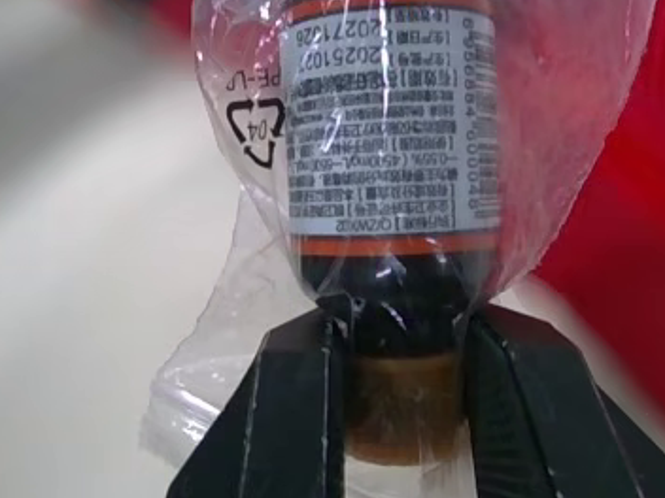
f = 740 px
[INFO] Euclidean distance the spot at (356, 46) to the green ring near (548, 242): No green ring in this image.
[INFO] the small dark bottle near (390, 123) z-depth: 91 millimeters.
